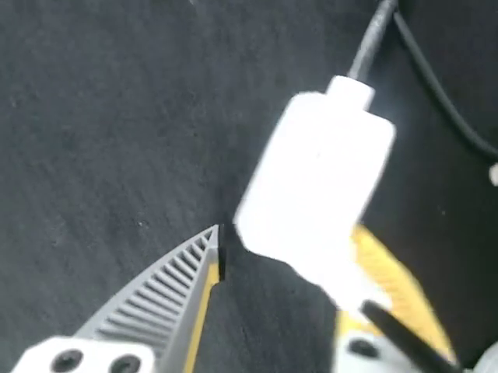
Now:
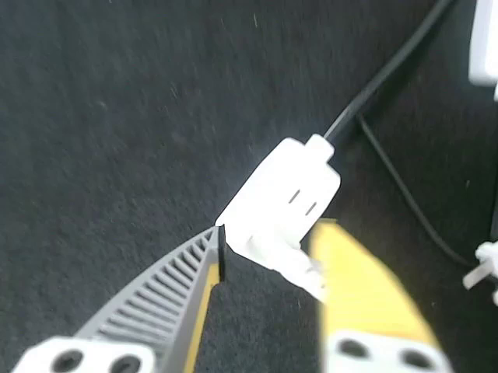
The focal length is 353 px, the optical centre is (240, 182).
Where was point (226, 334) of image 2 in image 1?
hidden
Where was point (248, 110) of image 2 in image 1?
out of view
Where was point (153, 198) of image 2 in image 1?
[66, 88]
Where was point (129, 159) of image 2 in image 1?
[27, 34]
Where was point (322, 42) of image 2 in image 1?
out of view
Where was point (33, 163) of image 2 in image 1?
out of view
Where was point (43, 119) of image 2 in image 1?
out of view
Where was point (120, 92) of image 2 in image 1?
out of view
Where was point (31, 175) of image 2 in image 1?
out of view
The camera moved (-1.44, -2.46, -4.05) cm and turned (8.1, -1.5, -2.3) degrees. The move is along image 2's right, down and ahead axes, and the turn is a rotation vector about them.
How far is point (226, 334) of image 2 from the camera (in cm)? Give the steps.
In image 1: hidden, so can't triangulate
Estimated depth ≈ 16.7 cm
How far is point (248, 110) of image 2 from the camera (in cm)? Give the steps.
In image 1: out of view, so can't triangulate
Estimated depth ≈ 16.1 cm
